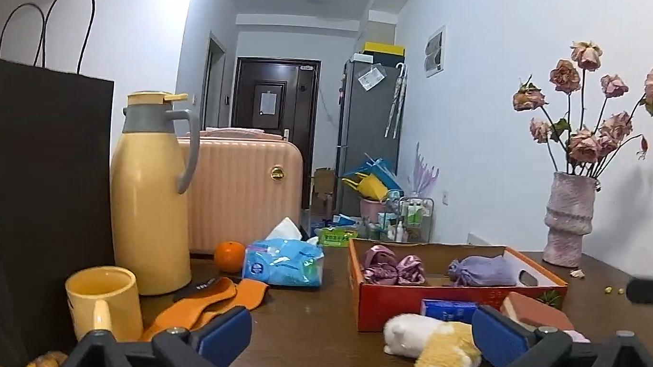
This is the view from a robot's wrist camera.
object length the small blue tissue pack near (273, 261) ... 5.1 in
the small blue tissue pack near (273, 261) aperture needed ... 3.2 in
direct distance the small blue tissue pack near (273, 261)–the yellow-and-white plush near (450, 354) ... 13.4 in
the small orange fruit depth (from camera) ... 23.5 in
